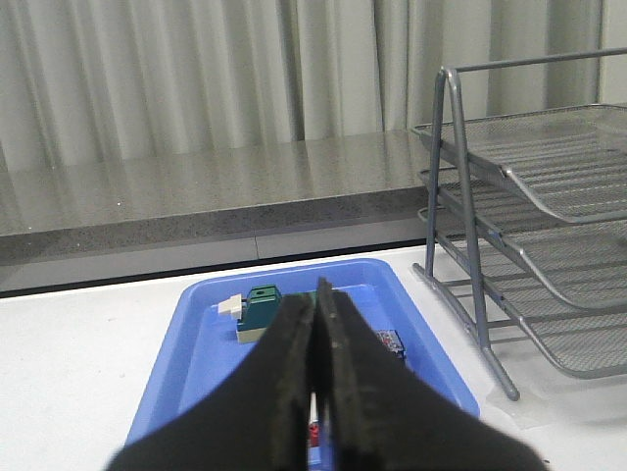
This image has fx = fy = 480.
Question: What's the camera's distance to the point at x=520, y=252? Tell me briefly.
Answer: The point at x=520, y=252 lies at roughly 0.369 metres from the camera.

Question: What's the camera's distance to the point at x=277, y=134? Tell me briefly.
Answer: The point at x=277, y=134 lies at roughly 1.320 metres from the camera.

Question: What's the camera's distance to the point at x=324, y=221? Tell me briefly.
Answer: The point at x=324, y=221 lies at roughly 0.731 metres from the camera.

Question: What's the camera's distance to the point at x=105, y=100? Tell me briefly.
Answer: The point at x=105, y=100 lies at roughly 1.255 metres from the camera.

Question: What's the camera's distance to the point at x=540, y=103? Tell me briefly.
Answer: The point at x=540, y=103 lies at roughly 1.371 metres from the camera.

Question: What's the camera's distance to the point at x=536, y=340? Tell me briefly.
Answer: The point at x=536, y=340 lies at roughly 0.380 metres from the camera.

